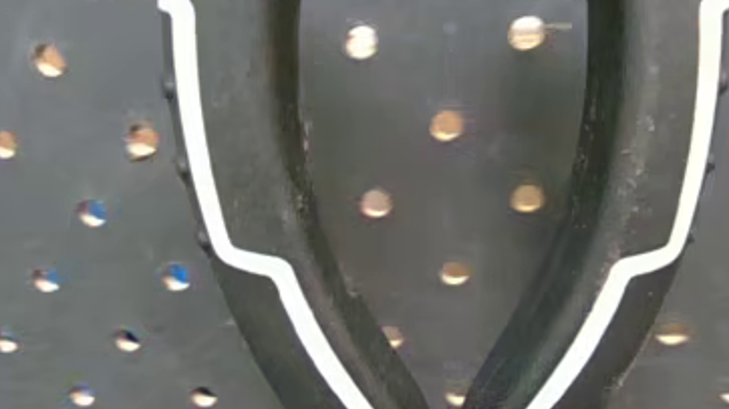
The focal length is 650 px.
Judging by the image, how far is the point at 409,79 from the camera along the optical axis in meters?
0.105

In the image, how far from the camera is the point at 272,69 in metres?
0.067

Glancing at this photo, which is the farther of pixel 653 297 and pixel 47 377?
pixel 47 377

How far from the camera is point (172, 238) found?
0.122 metres

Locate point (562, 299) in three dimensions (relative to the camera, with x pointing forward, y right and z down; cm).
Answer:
(7.1, 2.3, 1.1)

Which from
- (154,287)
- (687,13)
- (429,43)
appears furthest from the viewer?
(154,287)

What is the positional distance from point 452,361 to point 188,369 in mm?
52

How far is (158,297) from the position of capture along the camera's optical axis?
126 millimetres

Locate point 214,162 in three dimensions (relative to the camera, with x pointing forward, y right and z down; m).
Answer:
(0.067, -0.015, -0.004)

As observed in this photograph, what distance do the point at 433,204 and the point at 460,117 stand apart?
0.015 metres

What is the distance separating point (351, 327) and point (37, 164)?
7.7cm

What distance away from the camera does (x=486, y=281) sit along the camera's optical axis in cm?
11.3

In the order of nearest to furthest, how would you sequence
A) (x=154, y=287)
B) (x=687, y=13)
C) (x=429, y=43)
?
(x=687, y=13) < (x=429, y=43) < (x=154, y=287)

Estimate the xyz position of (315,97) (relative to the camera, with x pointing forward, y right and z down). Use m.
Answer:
(0.109, -0.008, -0.017)

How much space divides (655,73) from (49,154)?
0.334 ft

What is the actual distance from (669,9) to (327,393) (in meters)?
0.053

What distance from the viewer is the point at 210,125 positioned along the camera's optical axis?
0.218 ft

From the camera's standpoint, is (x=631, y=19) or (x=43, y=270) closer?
(x=631, y=19)

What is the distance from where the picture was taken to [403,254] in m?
0.114

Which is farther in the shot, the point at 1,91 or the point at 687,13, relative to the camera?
the point at 1,91

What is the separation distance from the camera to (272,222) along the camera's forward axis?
6.8 centimetres

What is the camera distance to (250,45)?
65mm
